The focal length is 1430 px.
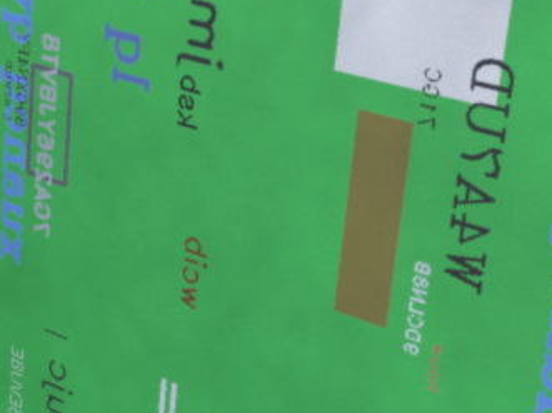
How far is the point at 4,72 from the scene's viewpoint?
432 millimetres

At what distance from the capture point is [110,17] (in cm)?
40.4

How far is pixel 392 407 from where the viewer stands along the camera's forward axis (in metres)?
0.380

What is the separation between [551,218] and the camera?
0.343 meters

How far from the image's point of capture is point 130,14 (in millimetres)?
399

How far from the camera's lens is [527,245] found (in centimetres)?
34.8
